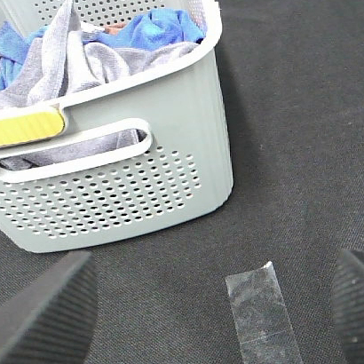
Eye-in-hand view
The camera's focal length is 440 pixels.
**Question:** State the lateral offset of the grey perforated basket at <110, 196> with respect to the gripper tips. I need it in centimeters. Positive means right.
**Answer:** -8.5

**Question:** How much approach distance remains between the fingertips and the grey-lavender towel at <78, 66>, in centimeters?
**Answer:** 32.5

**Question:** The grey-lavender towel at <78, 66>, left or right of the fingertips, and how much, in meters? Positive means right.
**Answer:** -0.124

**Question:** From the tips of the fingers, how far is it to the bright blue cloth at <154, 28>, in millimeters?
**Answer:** 437

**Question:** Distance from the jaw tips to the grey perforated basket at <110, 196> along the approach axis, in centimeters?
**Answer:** 23.9

